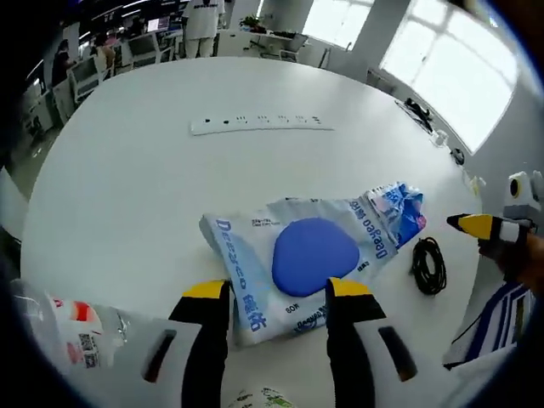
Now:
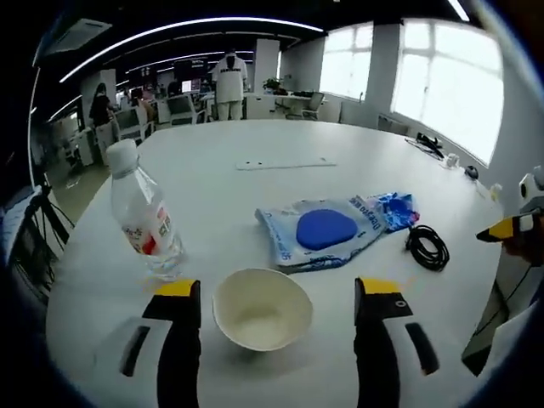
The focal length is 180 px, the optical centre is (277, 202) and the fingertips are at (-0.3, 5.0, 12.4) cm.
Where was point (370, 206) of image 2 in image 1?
[376, 213]
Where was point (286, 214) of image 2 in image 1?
[259, 224]
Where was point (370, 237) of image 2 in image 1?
[373, 270]
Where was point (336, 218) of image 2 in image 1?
[332, 236]
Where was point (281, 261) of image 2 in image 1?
[250, 334]
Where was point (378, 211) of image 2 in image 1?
[386, 225]
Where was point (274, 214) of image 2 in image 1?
[236, 225]
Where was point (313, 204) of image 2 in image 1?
[301, 207]
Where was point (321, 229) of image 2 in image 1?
[311, 257]
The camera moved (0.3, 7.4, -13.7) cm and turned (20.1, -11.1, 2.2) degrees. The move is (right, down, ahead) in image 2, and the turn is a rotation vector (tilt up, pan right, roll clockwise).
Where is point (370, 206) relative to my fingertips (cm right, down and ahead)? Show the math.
Match in image 1: (376, 213)
Lens distortion: large, but it mostly cancels out here
With the camera's turn undone = (376, 213) rotated by (-20.1, 11.1, -2.2) degrees = (442, 282)
Disparity in y = 282 - 206 = 76 px
Pixels from centre = 282 - 202 = 80 px
Depth = (focal length · move down - pixels from centre · move ahead) / disparity = (180 · 7.4 - 80 · (-13.7)) / 76 = (1332 - (-1096)) / 76 = 2428 / 76 = 31.9 cm
Right of the camera ≈ 18.2 cm
Down from the camera ≈ 0.8 cm
Offset = (right, down, depth) - fingertips = (18.2, 0.8, 31.9) - (-0.3, 5.0, 12.4) = (18.5, -4.2, 19.5) cm
Would closing now pinch that exact spot? no
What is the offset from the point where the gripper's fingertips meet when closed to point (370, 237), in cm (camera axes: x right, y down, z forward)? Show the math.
Match in image 1: (373, 270)
Lens distortion: large, but it mostly cancels out here
With the camera's turn undone = (373, 270) rotated by (-20.1, 11.1, -2.2) degrees = (464, 372)
Disparity in y = 372 - 237 = 135 px
Pixels from centre = 372 - 202 = 170 px
Depth = (focal length · move down - pixels from centre · move ahead) / disparity = (180 · 7.4 - 170 · (-13.7)) / 135 = (1332 - (-2329)) / 135 = 3661 / 135 = 27.1 cm
Right of the camera ≈ 15.7 cm
Down from the camera ≈ 6.0 cm
Offset = (right, down, depth) - fingertips = (15.7, 6.0, 27.1) - (-0.3, 5.0, 12.4) = (16.0, 1.0, 14.7) cm
Would closing now pinch that exact spot? no
